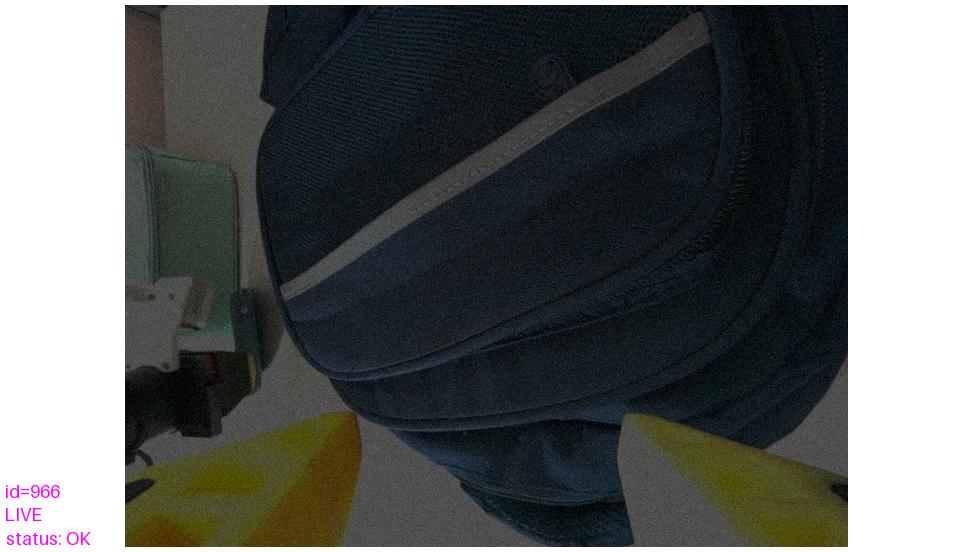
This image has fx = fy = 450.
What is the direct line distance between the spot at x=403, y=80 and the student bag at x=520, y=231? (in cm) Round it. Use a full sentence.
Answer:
Measured in 3D, the distance from the spot at x=403, y=80 to the student bag at x=520, y=231 is 9 cm.
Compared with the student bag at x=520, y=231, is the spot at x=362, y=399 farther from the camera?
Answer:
Yes.
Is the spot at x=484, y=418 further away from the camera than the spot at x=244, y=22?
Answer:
No.
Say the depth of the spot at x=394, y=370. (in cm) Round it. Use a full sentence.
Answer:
The distance from the camera to the spot at x=394, y=370 is 19 cm.
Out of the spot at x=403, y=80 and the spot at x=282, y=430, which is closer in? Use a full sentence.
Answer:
Of the spot at x=403, y=80 and the spot at x=282, y=430, the camera is closer to the spot at x=282, y=430.
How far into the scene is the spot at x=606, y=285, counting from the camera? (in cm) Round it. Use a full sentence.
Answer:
The distance between the lens and the spot at x=606, y=285 is 13 cm.
